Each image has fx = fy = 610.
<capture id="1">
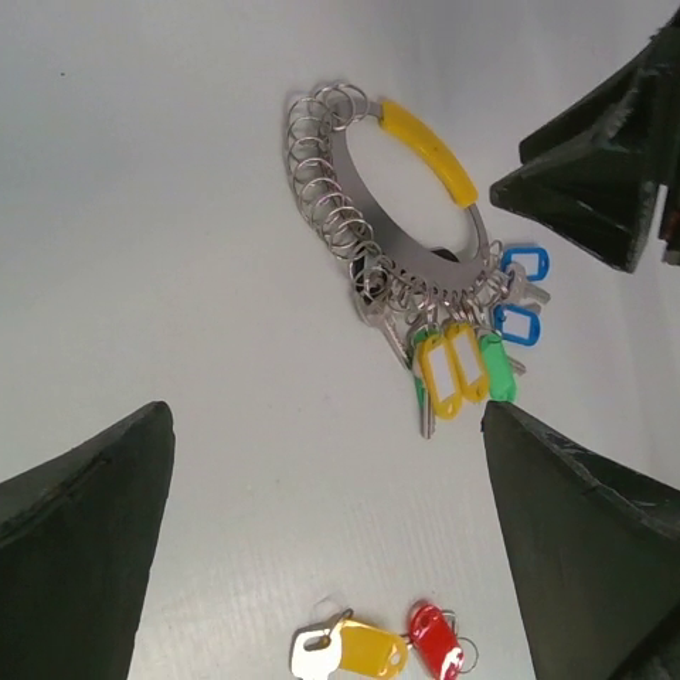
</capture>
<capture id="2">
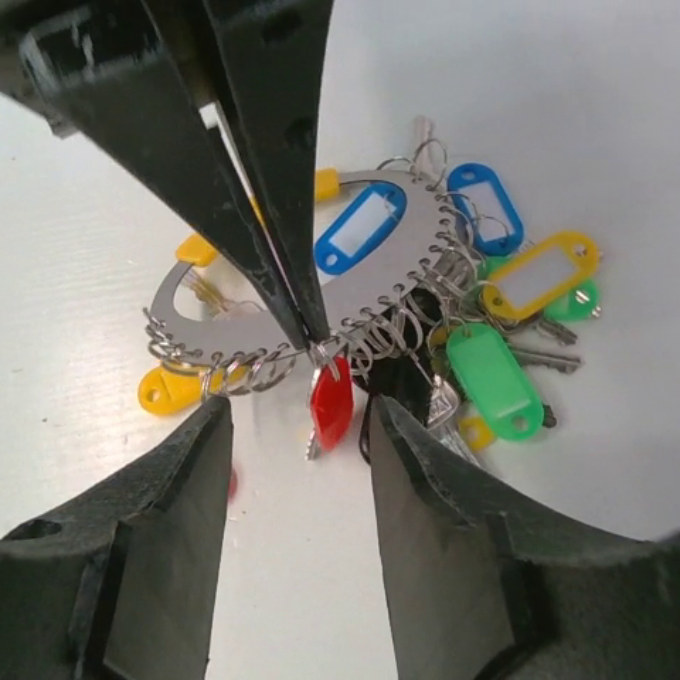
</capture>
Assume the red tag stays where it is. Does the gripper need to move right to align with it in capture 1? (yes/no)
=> yes
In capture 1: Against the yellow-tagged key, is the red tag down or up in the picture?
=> down
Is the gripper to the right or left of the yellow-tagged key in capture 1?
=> left
